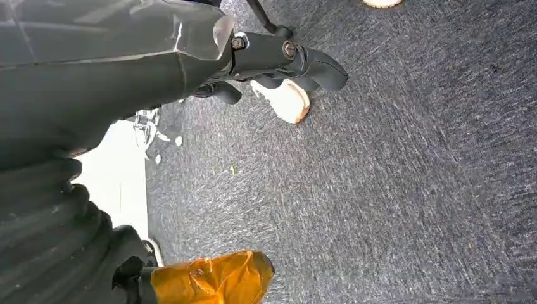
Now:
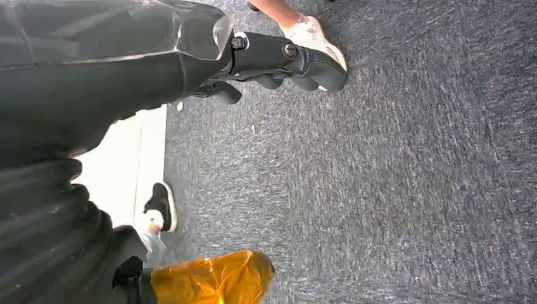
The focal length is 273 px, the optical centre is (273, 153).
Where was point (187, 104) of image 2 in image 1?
[165, 156]
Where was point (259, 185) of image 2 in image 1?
[246, 224]
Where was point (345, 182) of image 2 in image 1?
[327, 206]
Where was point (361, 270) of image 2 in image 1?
[358, 292]
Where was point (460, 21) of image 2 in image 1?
[396, 47]
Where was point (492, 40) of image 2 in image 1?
[426, 59]
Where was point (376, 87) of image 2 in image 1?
[338, 113]
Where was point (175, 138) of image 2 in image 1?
[157, 191]
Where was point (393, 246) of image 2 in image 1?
[383, 261]
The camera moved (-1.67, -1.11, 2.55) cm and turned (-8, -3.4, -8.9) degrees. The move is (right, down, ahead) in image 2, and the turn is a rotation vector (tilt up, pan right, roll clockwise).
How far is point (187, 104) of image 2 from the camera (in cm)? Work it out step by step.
Same point in image 1: (165, 156)
Lens distortion: small
Without the rotation = (165, 156) rotated by (8, 3.4, 8.9) degrees = (186, 103)
Parallax in x = 186 − 187 = -1 px, too small to triangulate
Depth ≈ 136.9 cm
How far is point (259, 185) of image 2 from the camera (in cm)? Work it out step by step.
Same point in image 1: (246, 224)
Lens distortion: small
Without the rotation = (246, 224) rotated by (8, 3.4, 8.9) degrees = (255, 181)
Parallax in x = 255 − 259 = -4 px, too small to triangulate
Depth ≈ 90.7 cm
